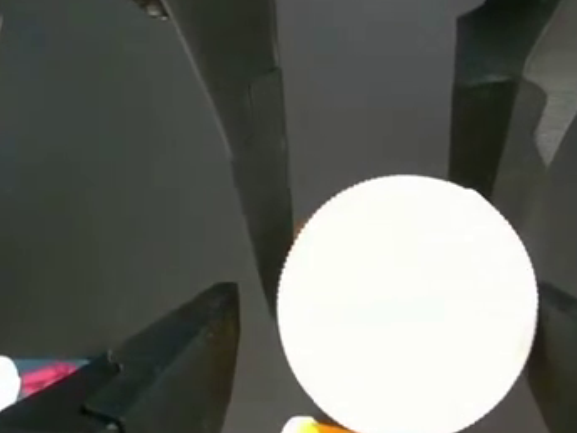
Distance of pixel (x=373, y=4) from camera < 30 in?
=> Yes.
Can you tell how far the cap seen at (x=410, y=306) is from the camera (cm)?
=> Somewhere near 8.9 cm.
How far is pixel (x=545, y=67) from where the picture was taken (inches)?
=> Its depth is about 3.8 in.
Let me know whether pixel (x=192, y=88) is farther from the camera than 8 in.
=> Yes.
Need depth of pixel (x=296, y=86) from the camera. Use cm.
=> Depth: 31.1 cm.
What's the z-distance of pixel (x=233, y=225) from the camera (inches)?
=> Somewhere near 12.0 in.
